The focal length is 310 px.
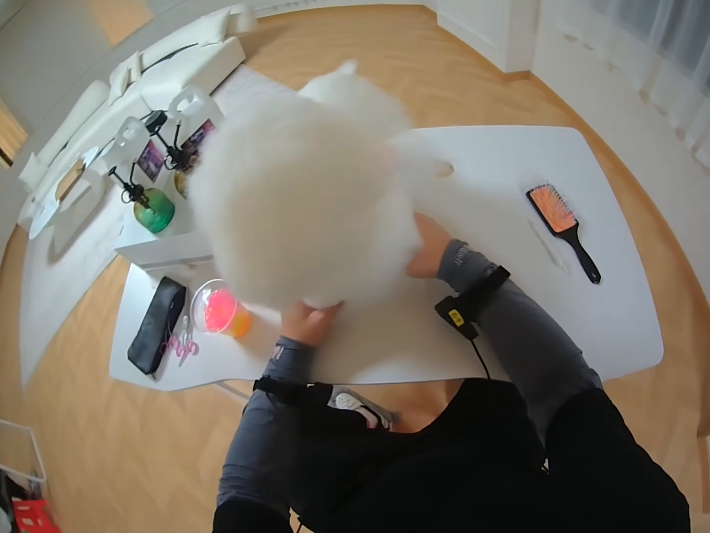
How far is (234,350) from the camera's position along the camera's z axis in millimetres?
532

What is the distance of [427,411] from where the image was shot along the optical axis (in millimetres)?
1091

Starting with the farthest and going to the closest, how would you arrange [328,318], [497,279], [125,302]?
[125,302] → [328,318] → [497,279]

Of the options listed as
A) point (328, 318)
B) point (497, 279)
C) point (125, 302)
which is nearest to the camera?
point (497, 279)

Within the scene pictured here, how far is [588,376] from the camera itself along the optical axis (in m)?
0.28

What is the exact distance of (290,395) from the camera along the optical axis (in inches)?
16.18

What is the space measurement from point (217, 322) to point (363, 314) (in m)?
0.26

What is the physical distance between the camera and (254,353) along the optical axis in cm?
52.7

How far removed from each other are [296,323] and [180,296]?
12.60 inches

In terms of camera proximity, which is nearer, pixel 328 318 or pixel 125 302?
pixel 328 318

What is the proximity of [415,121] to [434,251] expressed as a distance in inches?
77.19

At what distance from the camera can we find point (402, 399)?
1.10 meters

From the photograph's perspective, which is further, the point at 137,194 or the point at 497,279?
the point at 137,194

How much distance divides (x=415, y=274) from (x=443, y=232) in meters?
0.07

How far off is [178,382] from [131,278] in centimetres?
34.0

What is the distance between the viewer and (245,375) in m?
0.52

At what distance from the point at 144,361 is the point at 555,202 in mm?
877

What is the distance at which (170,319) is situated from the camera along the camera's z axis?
0.57 m

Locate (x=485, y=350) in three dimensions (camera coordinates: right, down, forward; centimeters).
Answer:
(18.3, 12.0, 40.5)

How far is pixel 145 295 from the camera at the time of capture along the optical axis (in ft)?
2.04

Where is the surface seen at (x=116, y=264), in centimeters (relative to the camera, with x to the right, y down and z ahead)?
(-161.7, -0.9, 166.8)

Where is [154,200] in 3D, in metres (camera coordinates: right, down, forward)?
(-0.395, -0.127, 0.515)

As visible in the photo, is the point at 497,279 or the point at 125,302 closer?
the point at 497,279
